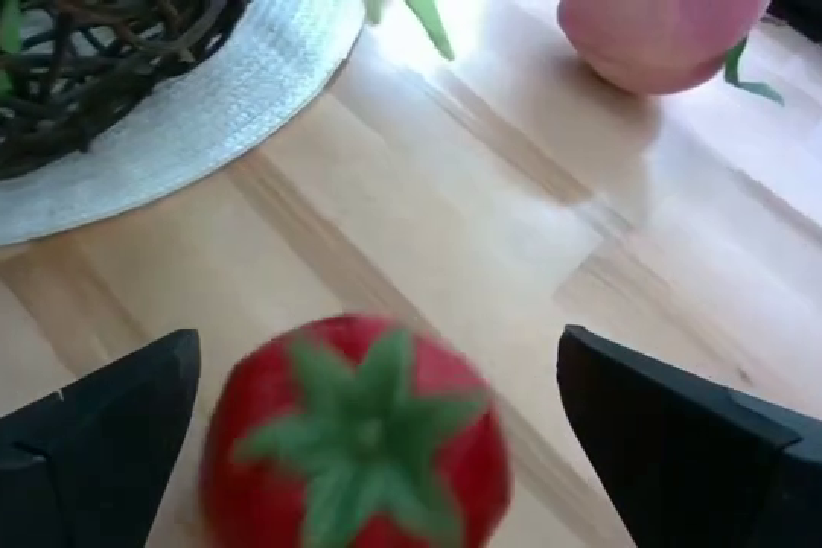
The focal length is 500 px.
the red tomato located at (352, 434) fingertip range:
1.9 cm.
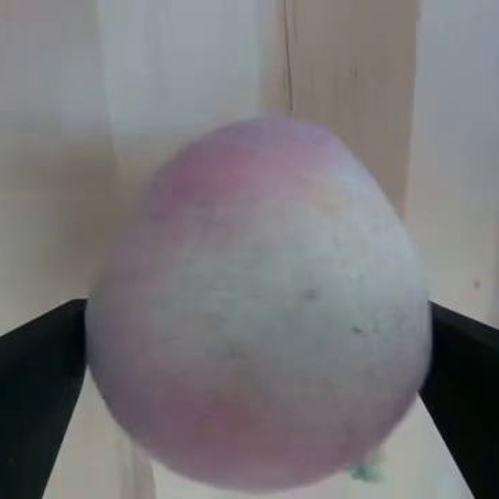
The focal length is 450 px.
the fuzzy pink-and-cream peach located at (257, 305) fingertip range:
3.5 cm.
